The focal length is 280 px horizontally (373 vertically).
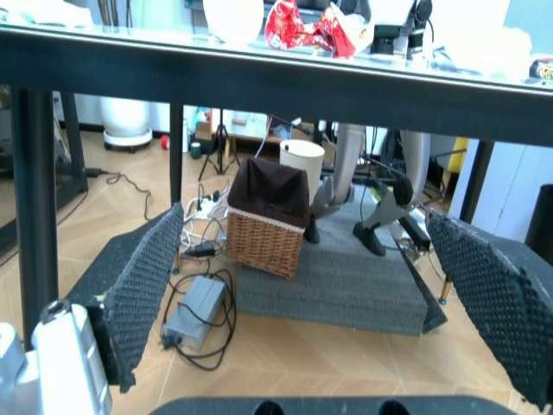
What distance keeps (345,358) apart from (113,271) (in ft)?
3.534

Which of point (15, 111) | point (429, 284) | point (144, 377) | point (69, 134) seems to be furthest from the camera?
point (69, 134)

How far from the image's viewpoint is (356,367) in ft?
3.283

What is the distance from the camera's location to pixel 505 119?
29.8 cm

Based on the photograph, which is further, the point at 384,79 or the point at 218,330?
the point at 218,330

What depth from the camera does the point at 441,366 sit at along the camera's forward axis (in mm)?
1040

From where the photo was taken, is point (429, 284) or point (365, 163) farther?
point (365, 163)

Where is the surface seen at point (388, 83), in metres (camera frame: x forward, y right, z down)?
(0.285, 0.116, -0.096)

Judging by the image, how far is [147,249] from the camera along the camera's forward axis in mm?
89

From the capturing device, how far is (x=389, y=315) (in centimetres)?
111.5

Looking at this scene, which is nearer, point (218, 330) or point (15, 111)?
point (15, 111)

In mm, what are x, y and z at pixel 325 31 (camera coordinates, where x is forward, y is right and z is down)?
(340, 62, -161)

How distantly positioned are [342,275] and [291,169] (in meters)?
0.469

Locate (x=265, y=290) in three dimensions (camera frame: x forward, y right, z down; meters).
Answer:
(1.112, -0.036, 0.247)

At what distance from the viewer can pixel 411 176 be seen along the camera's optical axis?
1.128 metres

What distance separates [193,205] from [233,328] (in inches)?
33.68

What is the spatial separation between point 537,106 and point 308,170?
1.178m

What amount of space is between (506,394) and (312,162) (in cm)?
103.5

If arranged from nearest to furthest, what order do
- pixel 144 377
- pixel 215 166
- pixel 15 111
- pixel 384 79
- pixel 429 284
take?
pixel 384 79 → pixel 15 111 → pixel 144 377 → pixel 429 284 → pixel 215 166

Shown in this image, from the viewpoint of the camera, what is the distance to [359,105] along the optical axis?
0.977 ft

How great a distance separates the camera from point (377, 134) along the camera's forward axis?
7.985ft

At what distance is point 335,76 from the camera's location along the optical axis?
28.4 centimetres

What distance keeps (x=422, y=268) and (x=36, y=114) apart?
162.3 cm
